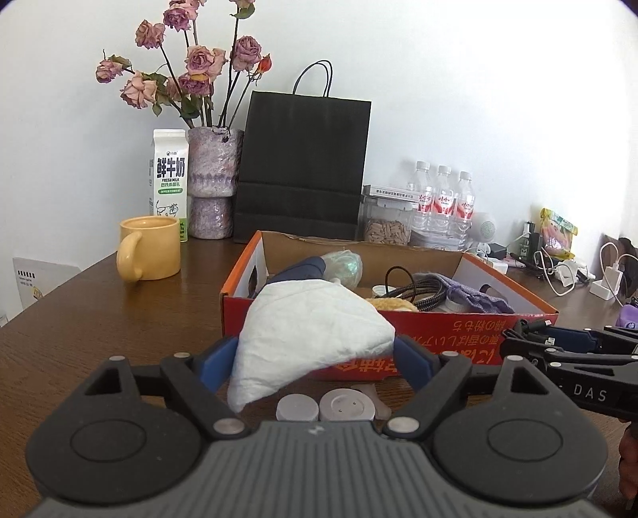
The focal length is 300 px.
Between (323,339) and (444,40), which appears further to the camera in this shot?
(444,40)

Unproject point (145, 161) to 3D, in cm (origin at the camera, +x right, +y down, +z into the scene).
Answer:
(-45.1, -27.5, 65.4)

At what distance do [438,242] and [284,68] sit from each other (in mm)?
551

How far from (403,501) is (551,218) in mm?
1020

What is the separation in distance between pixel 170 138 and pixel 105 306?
1.233 ft

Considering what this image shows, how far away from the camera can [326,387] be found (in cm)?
22.7

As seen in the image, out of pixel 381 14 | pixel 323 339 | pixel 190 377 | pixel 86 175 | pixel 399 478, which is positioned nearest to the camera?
pixel 399 478

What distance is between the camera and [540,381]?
0.07 m

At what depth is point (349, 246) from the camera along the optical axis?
0.43 m

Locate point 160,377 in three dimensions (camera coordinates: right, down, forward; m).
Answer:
(-0.051, 0.037, 0.083)

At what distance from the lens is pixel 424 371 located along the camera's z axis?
0.351 ft

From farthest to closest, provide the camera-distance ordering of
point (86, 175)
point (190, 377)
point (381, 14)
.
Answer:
point (86, 175) > point (381, 14) > point (190, 377)

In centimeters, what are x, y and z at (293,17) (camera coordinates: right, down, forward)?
(-6.0, -63.2, 56.0)

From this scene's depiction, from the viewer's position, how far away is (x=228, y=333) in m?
0.21

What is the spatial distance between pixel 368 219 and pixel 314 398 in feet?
1.56

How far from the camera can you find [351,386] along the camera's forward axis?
0.23 metres

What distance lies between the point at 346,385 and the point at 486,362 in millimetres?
140

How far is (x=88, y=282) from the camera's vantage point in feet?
1.11

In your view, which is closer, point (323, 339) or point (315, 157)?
point (323, 339)

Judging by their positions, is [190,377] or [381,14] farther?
[381,14]

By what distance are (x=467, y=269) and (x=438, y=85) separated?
0.53 meters

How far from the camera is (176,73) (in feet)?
1.92

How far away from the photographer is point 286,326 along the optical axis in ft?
0.46
